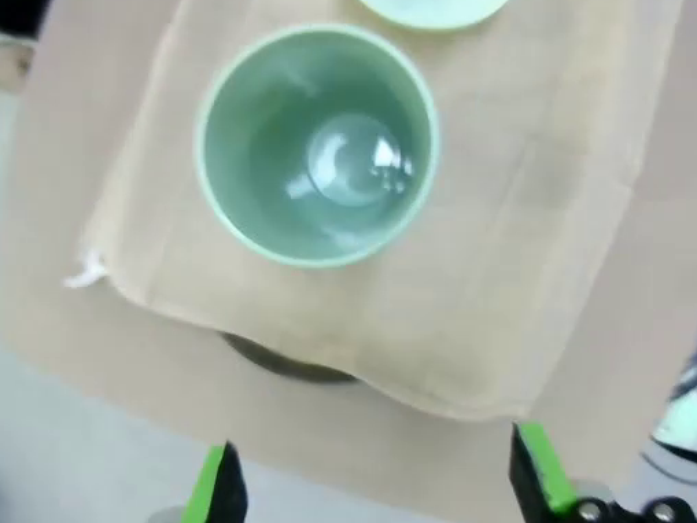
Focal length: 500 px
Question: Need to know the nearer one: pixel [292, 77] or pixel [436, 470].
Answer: pixel [292, 77]

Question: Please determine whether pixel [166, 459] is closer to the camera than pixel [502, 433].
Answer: No

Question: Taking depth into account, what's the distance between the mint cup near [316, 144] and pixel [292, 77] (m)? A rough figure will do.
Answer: 0.11

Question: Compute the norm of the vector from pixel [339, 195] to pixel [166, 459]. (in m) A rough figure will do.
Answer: 1.38

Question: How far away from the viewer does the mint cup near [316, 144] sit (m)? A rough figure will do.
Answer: 0.32

